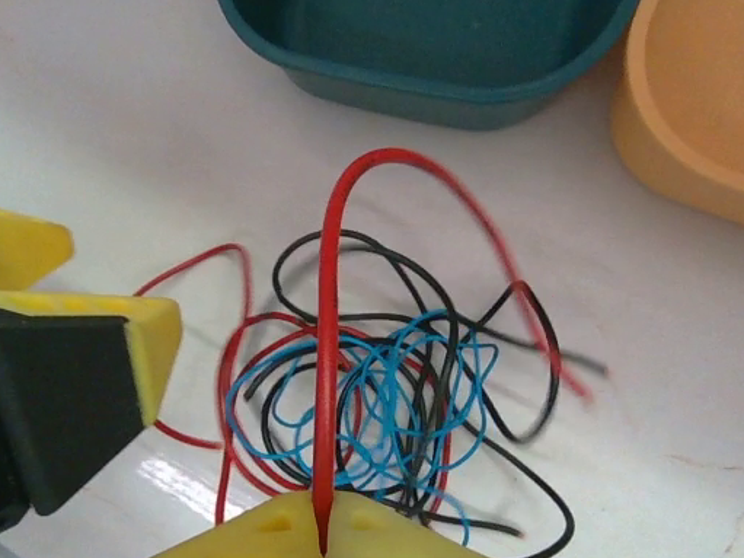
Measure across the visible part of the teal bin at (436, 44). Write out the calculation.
Actual size ≈ 13.1 cm
Edge pixels: (252, 50), (607, 50)
Size in pixels = 607 - 252 = 355 px
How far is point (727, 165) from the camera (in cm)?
24.5
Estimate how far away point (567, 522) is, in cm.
25.5
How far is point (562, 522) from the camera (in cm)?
25.6
